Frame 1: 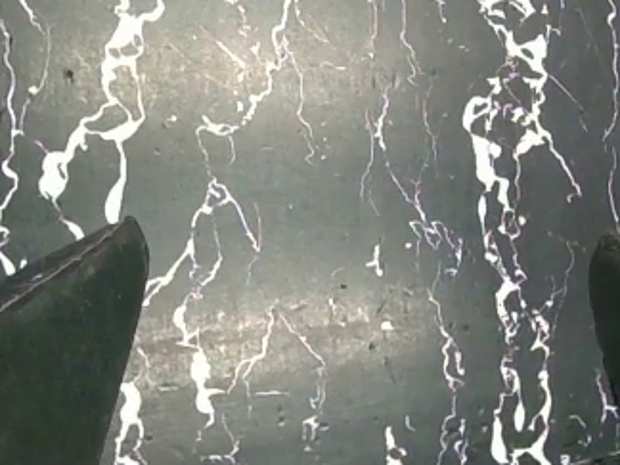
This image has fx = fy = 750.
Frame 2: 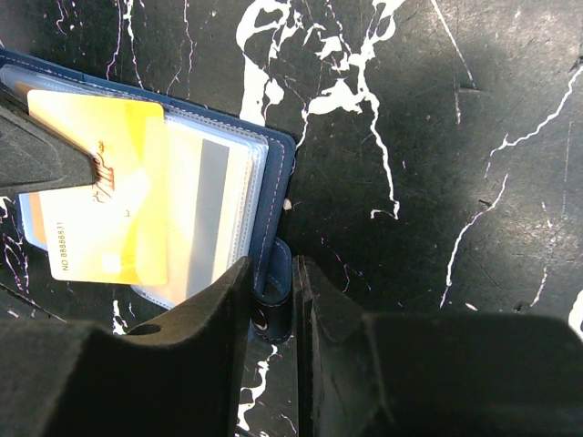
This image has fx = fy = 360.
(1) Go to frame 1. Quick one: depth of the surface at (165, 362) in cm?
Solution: Looks like 36.0 cm.
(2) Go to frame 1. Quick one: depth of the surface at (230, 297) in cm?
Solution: That's 36.7 cm.
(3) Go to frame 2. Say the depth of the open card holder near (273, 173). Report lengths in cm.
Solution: Approximately 13.8 cm.
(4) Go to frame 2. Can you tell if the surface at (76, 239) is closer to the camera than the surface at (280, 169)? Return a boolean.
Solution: false
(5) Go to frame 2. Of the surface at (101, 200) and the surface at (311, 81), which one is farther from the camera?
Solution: The farther one is the surface at (101, 200).
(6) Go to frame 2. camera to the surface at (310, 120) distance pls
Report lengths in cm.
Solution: The camera is 13.0 cm from the surface at (310, 120).
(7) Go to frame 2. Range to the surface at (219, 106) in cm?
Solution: About 14.2 cm.
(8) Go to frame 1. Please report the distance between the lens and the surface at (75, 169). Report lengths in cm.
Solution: 34.0 cm or so.
